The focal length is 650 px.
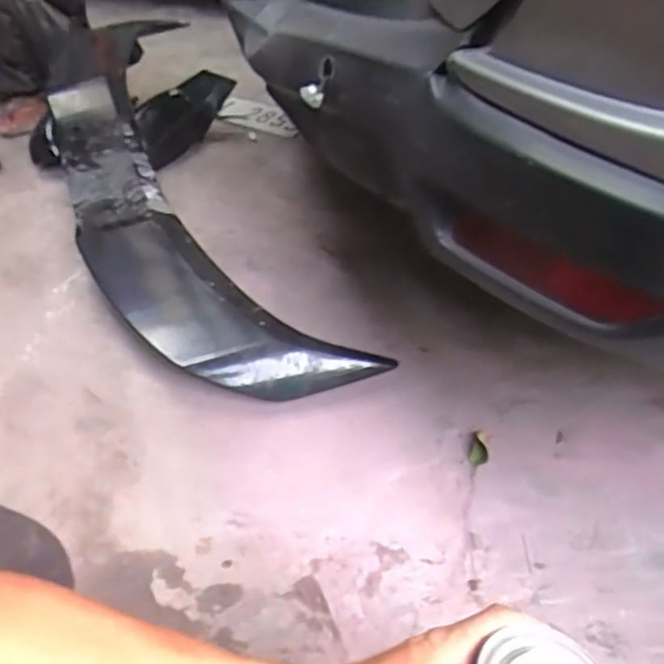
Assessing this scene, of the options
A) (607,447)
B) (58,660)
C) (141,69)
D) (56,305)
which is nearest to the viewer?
(58,660)

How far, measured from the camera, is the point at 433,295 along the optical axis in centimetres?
112.7

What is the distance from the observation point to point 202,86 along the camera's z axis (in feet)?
4.848

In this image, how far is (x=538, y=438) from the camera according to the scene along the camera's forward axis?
87.7 centimetres

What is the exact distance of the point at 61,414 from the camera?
3.039 ft

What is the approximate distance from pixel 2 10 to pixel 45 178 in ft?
1.219

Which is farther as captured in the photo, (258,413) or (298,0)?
(258,413)

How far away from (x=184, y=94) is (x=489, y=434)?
41.60 inches

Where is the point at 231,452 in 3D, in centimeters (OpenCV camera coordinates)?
(-13.5, 16.2, 87.1)

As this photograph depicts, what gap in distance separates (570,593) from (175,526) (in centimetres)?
45.6

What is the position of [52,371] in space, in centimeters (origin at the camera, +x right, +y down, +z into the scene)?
(-42.6, 6.1, 99.1)

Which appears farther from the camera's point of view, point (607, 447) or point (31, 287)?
point (31, 287)

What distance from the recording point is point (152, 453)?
86.1cm

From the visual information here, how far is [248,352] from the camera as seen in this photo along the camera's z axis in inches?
36.54

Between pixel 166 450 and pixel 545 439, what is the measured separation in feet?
1.669

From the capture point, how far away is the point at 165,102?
1.458m

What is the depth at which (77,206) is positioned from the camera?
116.6 cm

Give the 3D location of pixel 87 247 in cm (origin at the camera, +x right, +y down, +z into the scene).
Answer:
(-38.9, -13.4, 103.5)

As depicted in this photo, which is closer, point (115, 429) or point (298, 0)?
point (298, 0)

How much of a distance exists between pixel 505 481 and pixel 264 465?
311mm

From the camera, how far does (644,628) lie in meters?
0.678

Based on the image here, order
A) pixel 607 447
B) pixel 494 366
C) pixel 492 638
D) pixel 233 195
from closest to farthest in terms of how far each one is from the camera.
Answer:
1. pixel 492 638
2. pixel 607 447
3. pixel 494 366
4. pixel 233 195

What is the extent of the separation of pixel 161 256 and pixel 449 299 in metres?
0.476
